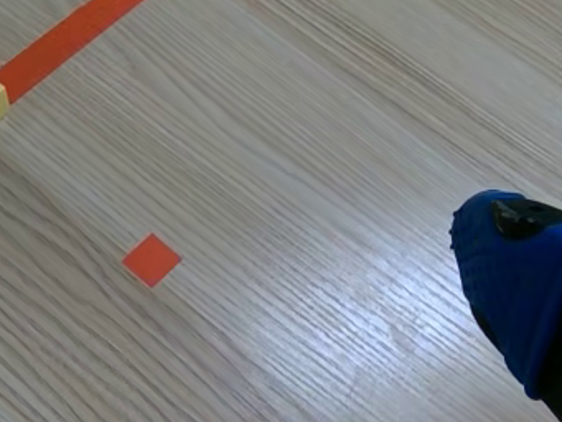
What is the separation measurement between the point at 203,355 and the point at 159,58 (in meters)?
0.165

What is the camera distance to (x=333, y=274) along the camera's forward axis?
32.4 cm

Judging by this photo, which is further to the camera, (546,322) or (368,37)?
(368,37)

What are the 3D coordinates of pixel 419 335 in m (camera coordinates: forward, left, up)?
(0.321, -0.067, -0.061)

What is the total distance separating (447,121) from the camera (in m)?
0.379

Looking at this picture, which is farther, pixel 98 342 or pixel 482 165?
pixel 482 165

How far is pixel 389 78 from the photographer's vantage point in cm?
38.3

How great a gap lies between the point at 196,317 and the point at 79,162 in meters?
0.097

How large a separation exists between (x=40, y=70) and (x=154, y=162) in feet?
0.264

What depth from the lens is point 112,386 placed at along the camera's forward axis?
27.9 centimetres

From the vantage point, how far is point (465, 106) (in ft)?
1.269

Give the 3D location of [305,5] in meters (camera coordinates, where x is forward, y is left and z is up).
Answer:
(0.392, -0.015, 0.125)

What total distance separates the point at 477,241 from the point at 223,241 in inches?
8.73

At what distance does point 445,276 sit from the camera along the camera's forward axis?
33.8 centimetres

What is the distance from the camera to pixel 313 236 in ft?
1.082

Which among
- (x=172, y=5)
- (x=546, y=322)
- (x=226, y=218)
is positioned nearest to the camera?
(x=546, y=322)

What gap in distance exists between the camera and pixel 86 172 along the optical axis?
316 mm

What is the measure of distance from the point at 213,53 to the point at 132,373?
18.1cm

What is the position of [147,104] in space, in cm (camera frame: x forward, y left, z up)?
(34.0, 7.1, 5.7)

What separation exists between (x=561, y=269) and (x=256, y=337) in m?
0.227

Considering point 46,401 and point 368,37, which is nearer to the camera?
point 46,401

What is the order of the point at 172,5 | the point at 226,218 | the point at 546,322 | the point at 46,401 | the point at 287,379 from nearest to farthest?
the point at 546,322
the point at 46,401
the point at 287,379
the point at 226,218
the point at 172,5

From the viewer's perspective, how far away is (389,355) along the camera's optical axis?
313mm
